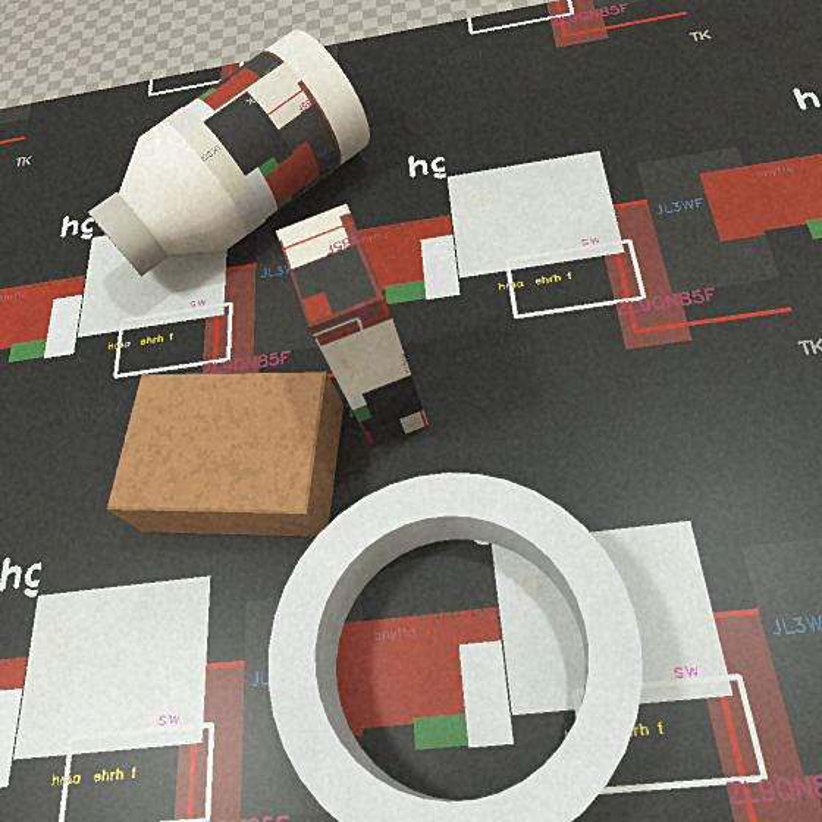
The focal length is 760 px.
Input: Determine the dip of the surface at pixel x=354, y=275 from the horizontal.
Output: approx. 0 degrees
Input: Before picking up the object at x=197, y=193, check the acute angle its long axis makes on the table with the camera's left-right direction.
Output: approx. 40 degrees
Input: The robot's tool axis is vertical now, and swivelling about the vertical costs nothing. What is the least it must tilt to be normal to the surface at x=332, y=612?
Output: approx. 90 degrees
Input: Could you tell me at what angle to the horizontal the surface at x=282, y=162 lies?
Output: approx. 73 degrees
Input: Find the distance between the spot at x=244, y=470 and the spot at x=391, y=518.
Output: approx. 5 centimeters
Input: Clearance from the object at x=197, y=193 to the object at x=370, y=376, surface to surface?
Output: approx. 7 centimeters
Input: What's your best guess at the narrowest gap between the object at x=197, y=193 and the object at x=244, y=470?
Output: approx. 5 centimeters
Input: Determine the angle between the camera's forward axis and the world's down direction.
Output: approx. 28 degrees
